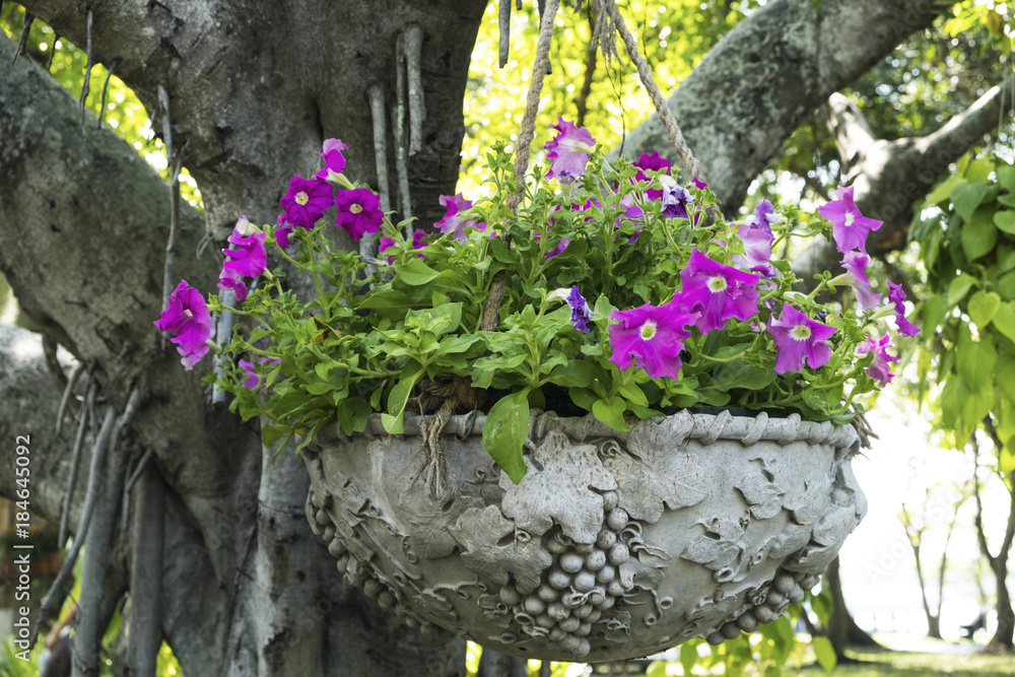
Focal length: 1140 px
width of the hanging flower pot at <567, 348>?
20.0 inches

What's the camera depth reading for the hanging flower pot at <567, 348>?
30.3 inches

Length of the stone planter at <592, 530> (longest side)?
14.8 inches

